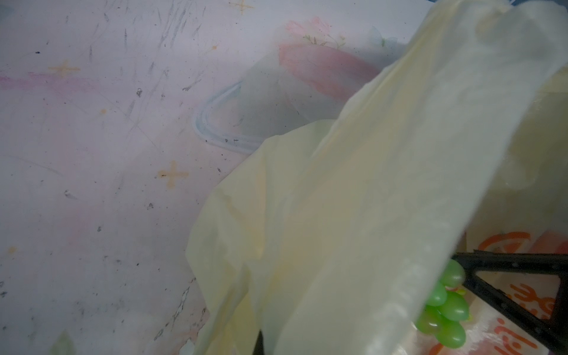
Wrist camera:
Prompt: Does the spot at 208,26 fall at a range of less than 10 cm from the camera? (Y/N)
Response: N

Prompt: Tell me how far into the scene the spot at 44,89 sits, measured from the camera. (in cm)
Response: 16.9 cm

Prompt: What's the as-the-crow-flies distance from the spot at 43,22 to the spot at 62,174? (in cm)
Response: 14.8 cm

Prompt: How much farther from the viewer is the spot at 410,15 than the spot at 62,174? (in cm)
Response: 14.7 cm

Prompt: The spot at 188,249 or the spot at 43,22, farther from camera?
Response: the spot at 43,22

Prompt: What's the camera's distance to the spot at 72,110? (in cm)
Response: 16.9 cm

